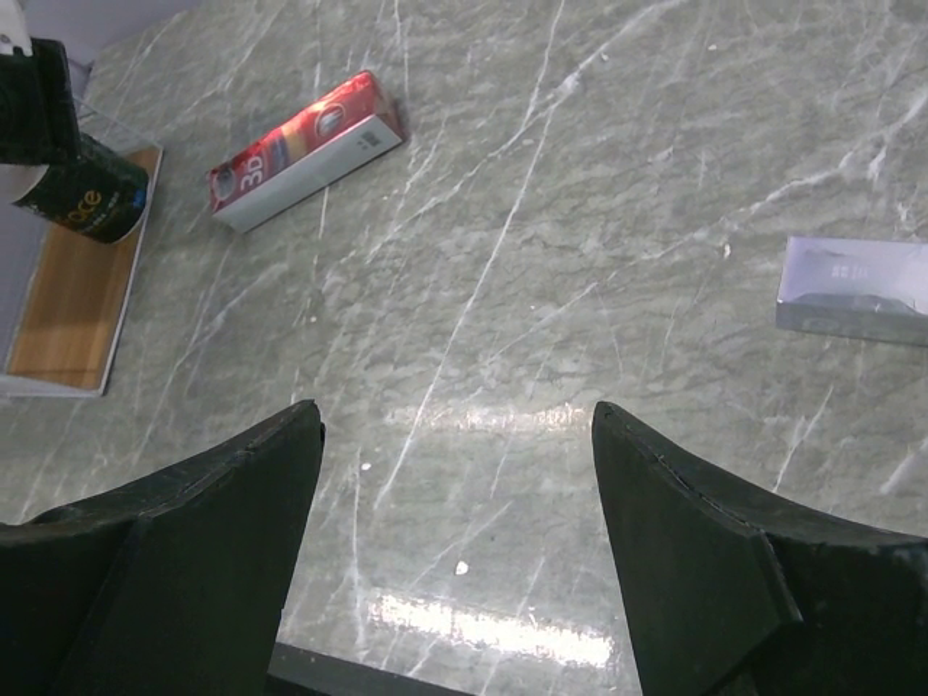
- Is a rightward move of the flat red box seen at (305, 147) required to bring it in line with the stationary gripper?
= Yes
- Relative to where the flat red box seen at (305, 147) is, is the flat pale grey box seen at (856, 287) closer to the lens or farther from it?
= closer
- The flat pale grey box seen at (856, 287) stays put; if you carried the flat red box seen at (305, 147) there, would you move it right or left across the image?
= right
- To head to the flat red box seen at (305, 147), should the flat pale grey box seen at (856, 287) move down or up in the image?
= up
